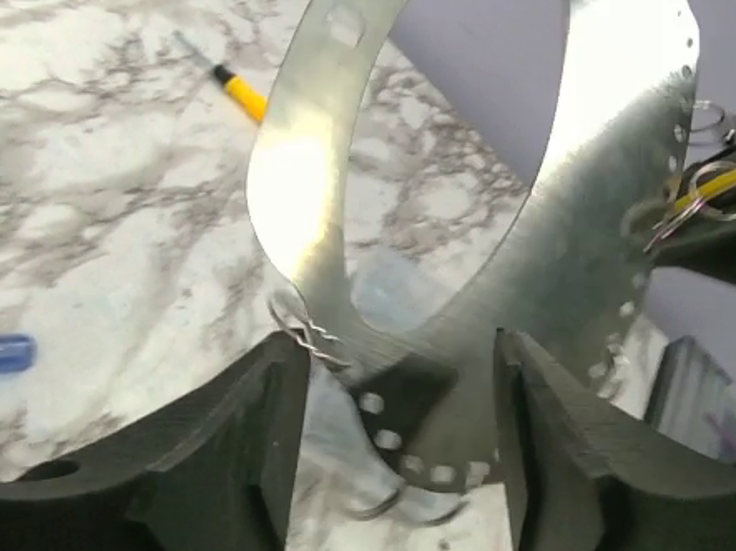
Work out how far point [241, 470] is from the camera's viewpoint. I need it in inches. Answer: It's 3.8 inches away.
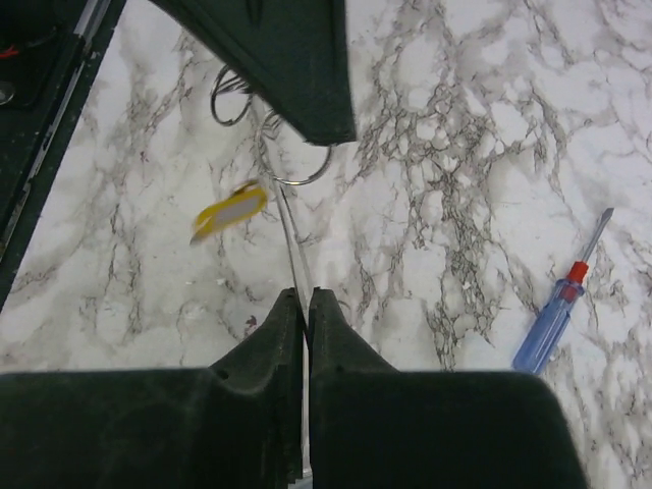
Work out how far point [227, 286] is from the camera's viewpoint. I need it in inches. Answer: It's 13.9 inches away.
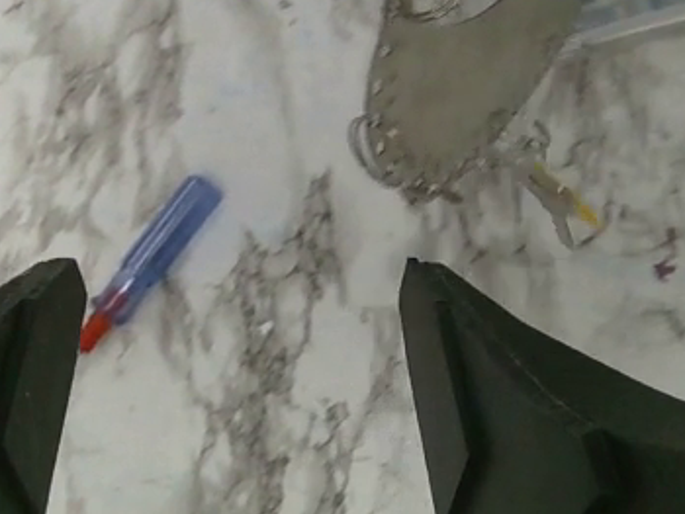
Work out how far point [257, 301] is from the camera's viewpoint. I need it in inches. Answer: It's 16.5 inches away.
